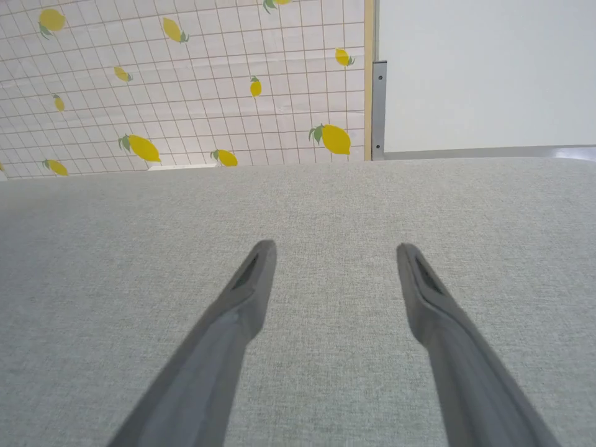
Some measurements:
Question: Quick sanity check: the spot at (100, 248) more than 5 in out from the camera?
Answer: Yes

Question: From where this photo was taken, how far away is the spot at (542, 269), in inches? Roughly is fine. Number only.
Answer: 8

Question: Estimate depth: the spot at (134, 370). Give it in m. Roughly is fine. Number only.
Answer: 0.18

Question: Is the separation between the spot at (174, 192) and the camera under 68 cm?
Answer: Yes

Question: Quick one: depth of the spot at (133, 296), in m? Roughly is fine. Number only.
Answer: 0.22

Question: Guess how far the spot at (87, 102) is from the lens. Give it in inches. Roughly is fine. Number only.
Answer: 36

